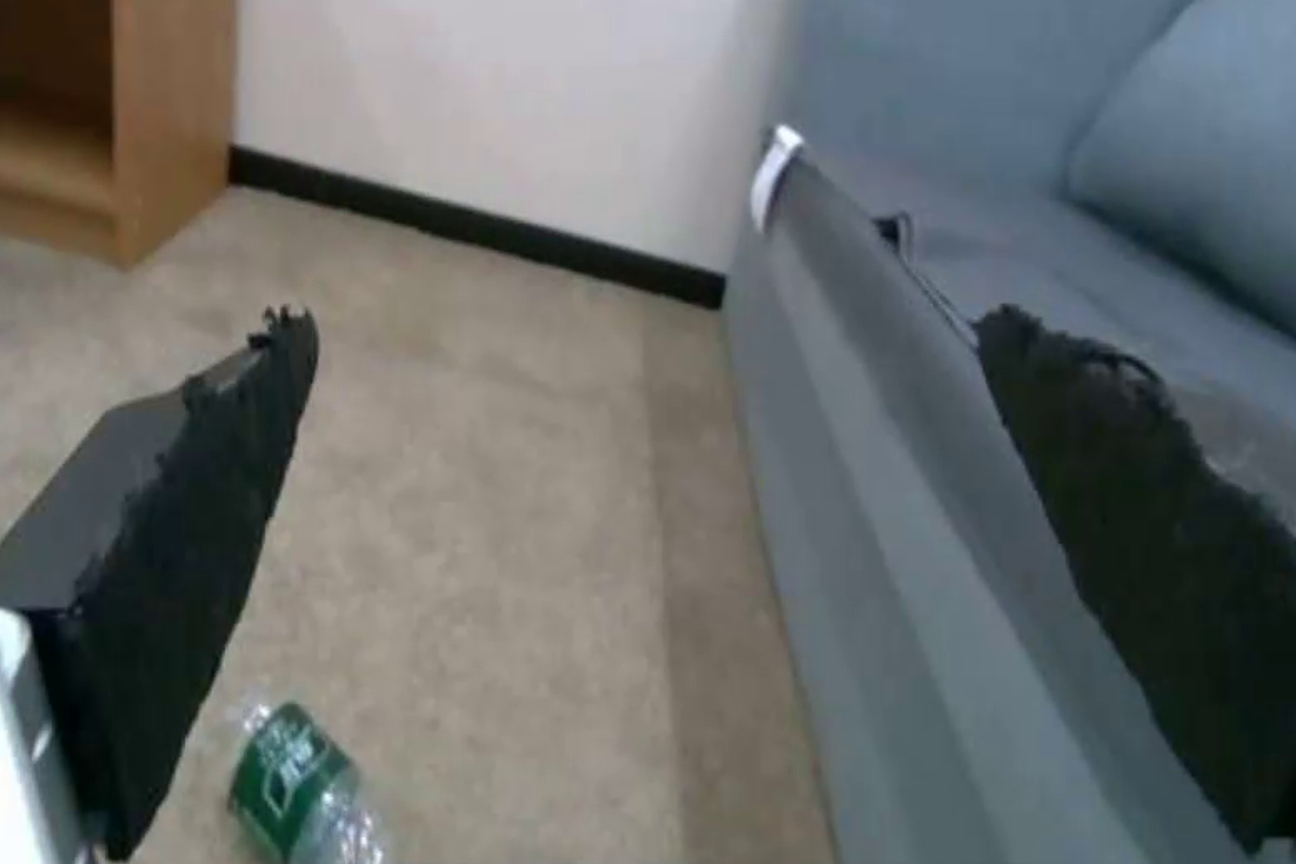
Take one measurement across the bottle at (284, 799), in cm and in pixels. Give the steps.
Actual size ≈ 7.2 cm
Opposite edges: (239, 816), (357, 772)
Apparent size = sqrt((357 - 239)^2 + (816 - 772)^2) = 126 px
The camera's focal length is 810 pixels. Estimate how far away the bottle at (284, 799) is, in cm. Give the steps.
Distance = focal length * actual size / apparent size = 810 * 7.2 / 126 = 46.3 cm
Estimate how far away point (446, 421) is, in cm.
93.4
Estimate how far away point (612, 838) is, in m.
0.57
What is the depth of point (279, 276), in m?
1.11
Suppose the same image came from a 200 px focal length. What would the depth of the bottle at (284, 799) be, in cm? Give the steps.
Distance = focal length * actual size / apparent size = 200 * 7.2 / 126 = 11.4 cm
